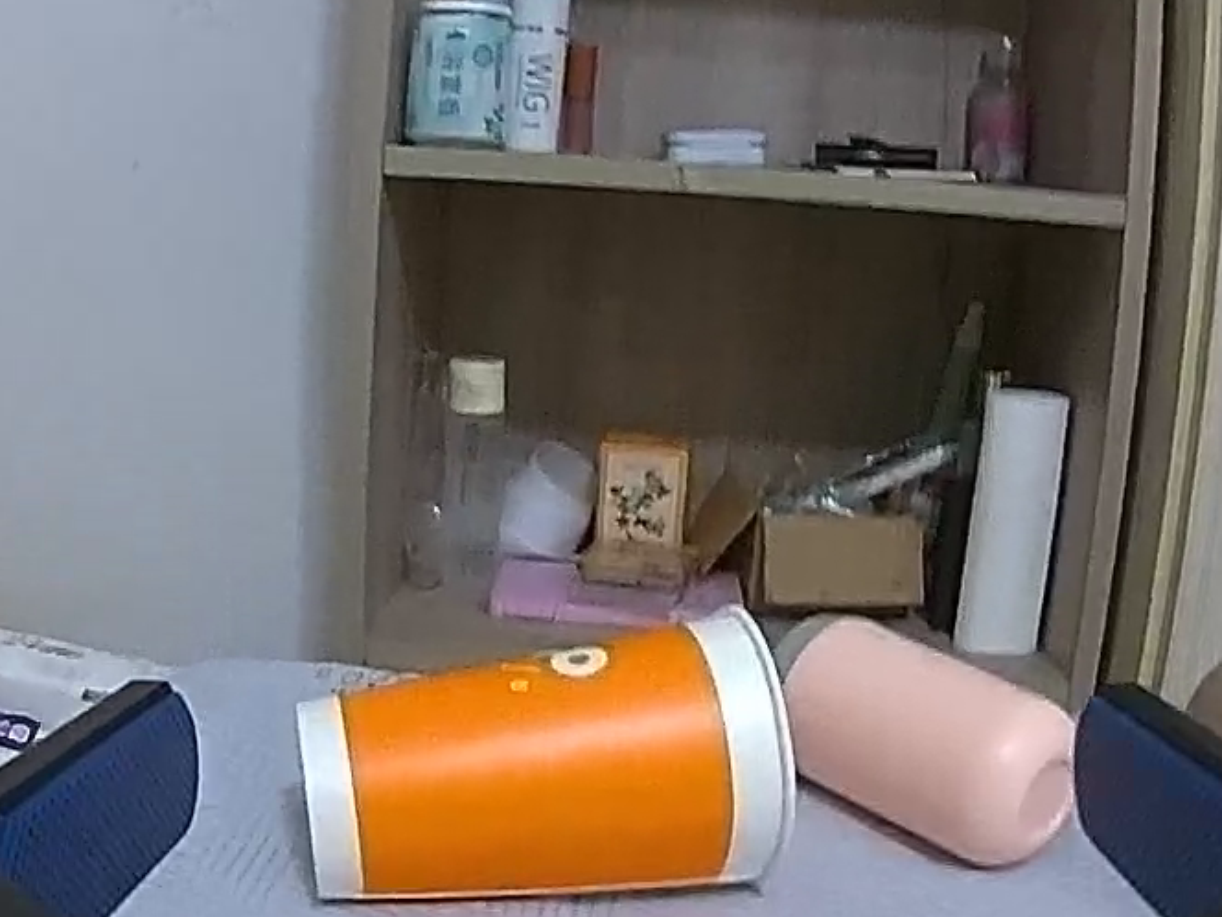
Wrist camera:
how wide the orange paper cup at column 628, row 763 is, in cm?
About 7.0 centimeters.
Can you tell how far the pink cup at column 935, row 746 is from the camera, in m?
About 0.429 meters.
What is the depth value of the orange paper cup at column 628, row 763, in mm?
About 369 millimeters.
